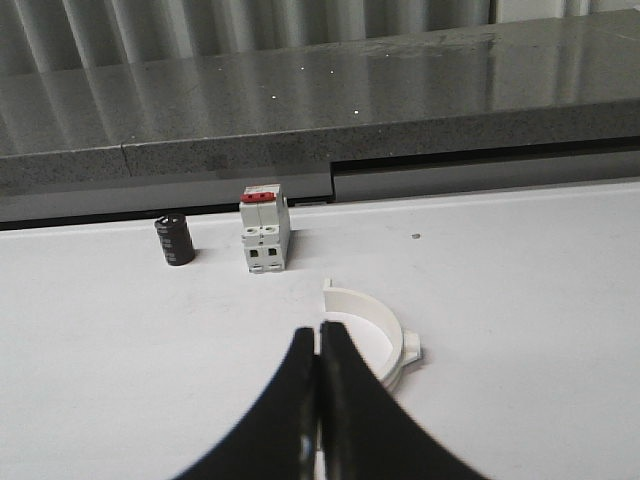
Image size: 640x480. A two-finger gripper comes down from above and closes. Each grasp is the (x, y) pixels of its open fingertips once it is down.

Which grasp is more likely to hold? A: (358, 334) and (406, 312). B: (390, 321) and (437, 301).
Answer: A

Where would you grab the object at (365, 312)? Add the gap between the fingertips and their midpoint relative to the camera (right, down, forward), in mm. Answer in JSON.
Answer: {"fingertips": [[369, 333], [404, 320]], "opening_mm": 30, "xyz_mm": [54, 75, 375]}

